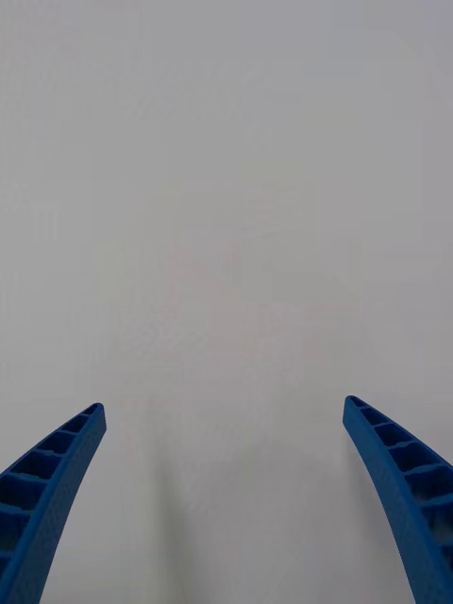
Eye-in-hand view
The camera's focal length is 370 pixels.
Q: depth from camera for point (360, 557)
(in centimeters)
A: ~18.5 centimeters
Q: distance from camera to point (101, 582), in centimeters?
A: ~20.3 centimeters
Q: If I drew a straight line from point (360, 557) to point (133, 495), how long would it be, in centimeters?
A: ~12.2 centimeters
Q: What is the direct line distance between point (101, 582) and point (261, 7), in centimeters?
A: ~32.7 centimeters
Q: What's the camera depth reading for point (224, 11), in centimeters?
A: ~20.0 centimeters
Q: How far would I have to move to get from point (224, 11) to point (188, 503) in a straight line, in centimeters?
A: ~26.7 centimeters
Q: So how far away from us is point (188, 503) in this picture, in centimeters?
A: ~19.6 centimeters
